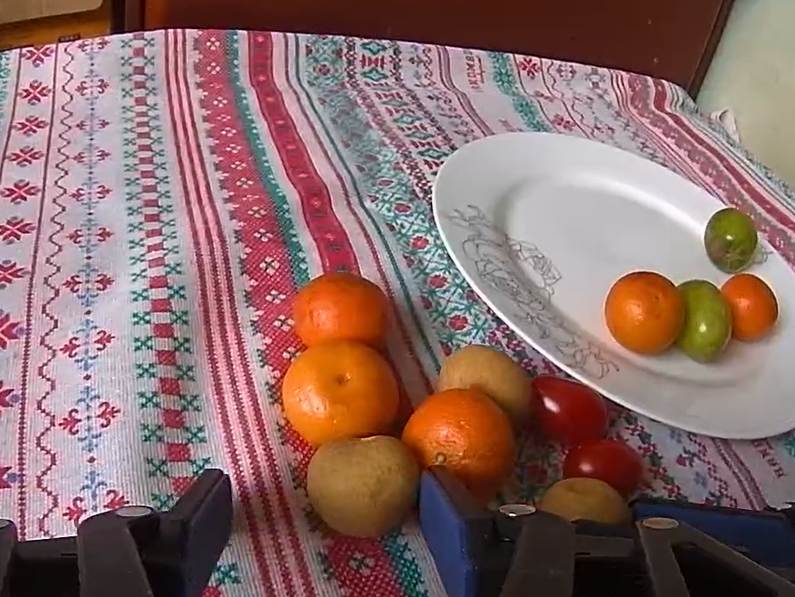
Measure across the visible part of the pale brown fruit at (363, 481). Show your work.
Physical size ≈ 2.5 cm
Endpoints: (363, 439), (363, 536)
Size in the image = 536 - 439 = 97 px
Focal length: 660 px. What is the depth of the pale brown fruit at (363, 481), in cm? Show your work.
Distance from the camera = focal length × physical size / size in the image = 660 × 2.5 / 97 = 17.0 cm
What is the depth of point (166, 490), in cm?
17.0
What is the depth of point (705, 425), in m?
0.200
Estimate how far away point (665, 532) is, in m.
0.093
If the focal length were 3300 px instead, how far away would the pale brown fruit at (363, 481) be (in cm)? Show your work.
Distance from the camera = focal length × physical size / size in the image = 3300 × 2.5 / 97 = 85.1 cm
